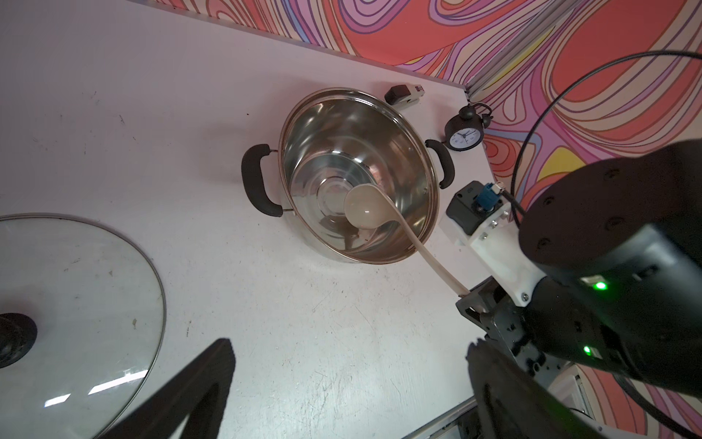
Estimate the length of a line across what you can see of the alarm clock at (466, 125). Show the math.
Actual size ~ 8.7 cm
Edge pixels: (456, 115), (481, 140)
Apparent size = sqrt((481 - 456)**2 + (140 - 115)**2) = 35 px
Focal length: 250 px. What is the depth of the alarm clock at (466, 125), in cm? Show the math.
Depth = focal length * actual size / apparent size = 250 * 8.7 / 35 = 62.1 cm
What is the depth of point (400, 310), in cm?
44.6
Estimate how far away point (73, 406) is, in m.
0.252
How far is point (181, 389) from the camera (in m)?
0.069
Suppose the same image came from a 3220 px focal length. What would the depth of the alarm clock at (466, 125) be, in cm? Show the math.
Depth = focal length * actual size / apparent size = 3220 * 8.7 / 35 = 800.4 cm
